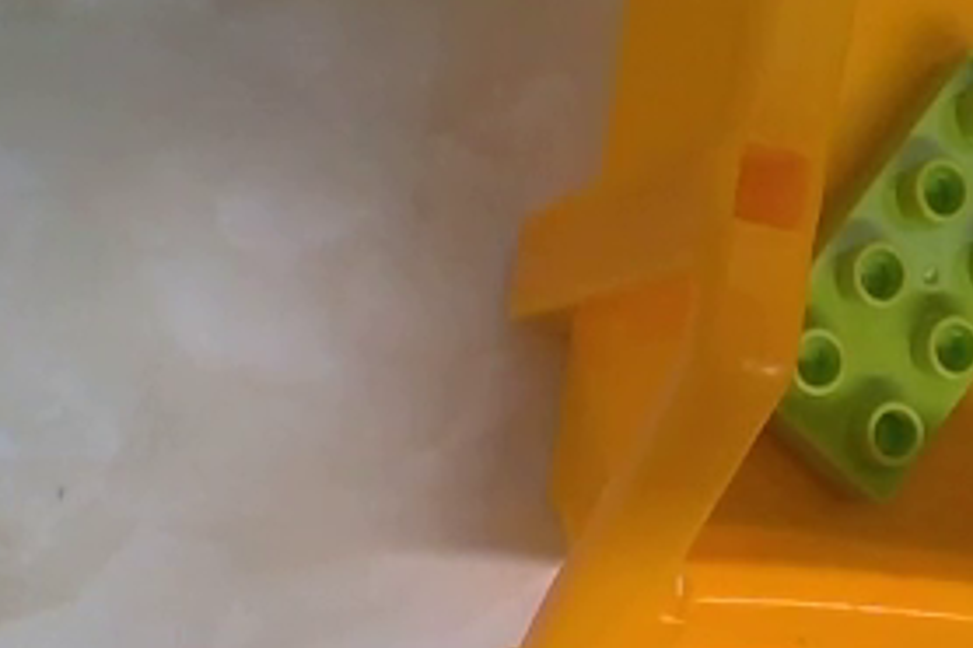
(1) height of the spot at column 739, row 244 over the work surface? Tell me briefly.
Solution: It's 7.8 cm up.
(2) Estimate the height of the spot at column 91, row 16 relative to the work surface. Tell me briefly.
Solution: Its height is 0.0 cm.
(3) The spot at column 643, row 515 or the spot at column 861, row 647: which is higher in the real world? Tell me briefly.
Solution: The spot at column 643, row 515 is higher.
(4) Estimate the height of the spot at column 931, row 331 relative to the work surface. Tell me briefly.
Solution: Its height is 1.6 cm.
